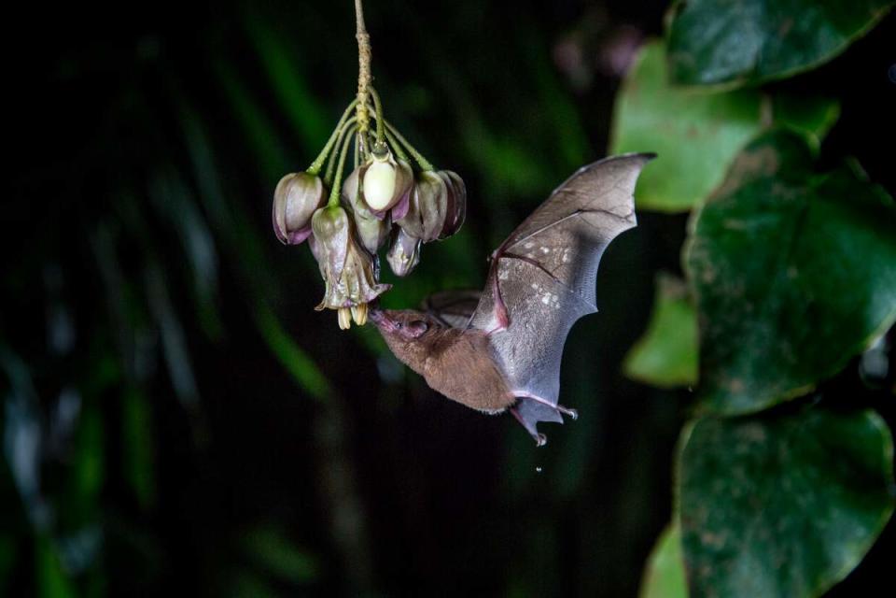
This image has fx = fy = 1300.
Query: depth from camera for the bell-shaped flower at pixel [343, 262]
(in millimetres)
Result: 461 millimeters.
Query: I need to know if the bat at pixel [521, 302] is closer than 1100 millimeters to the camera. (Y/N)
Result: Y.
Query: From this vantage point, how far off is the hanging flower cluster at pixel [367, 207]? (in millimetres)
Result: 467 millimeters.
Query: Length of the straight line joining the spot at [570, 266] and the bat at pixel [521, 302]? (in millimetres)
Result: 26 millimeters.
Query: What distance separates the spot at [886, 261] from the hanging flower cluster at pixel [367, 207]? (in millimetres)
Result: 246 millimeters.
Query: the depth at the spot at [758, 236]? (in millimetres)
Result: 597 millimeters.
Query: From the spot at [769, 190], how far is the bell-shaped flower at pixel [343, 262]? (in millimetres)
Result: 246 millimeters.
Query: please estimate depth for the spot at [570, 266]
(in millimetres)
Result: 516 millimeters.
